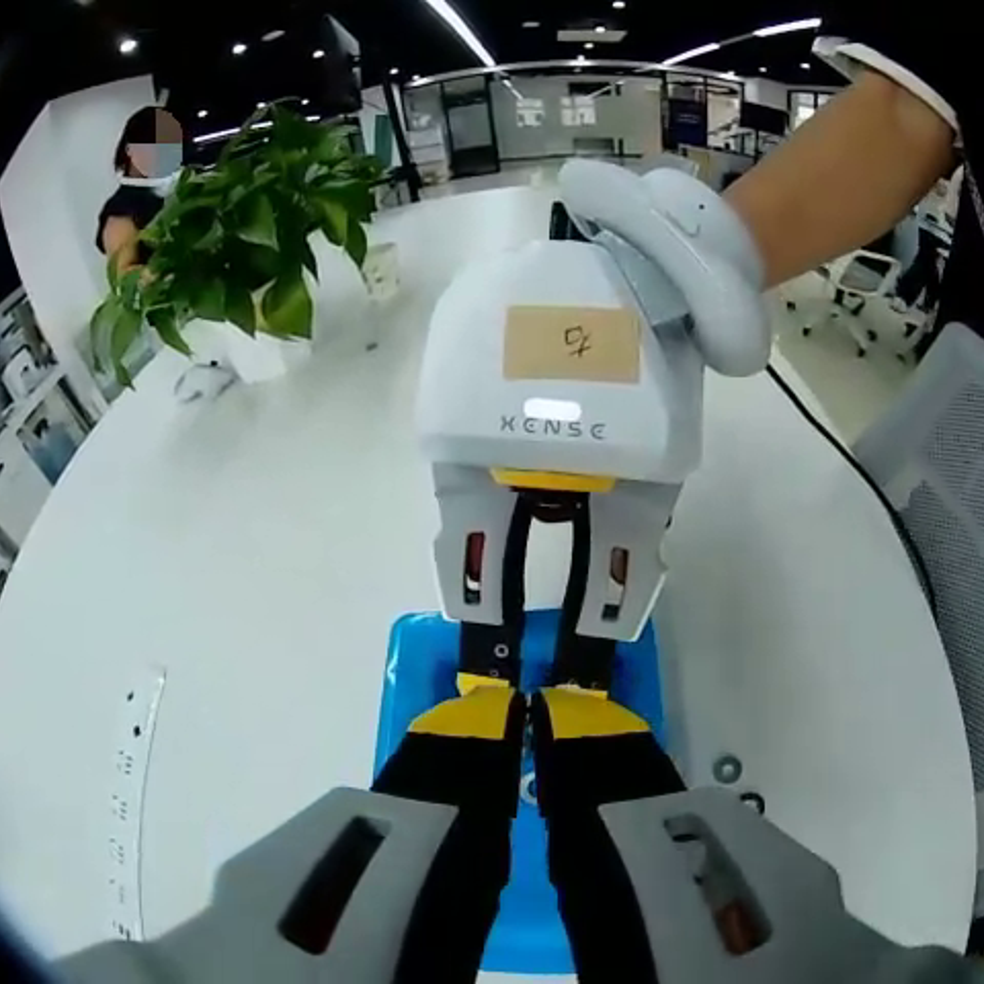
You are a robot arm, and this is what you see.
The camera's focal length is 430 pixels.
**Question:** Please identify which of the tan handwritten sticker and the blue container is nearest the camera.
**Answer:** The nearer one is the tan handwritten sticker.

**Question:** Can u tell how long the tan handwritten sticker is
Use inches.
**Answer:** It's about 1.0 inches long.

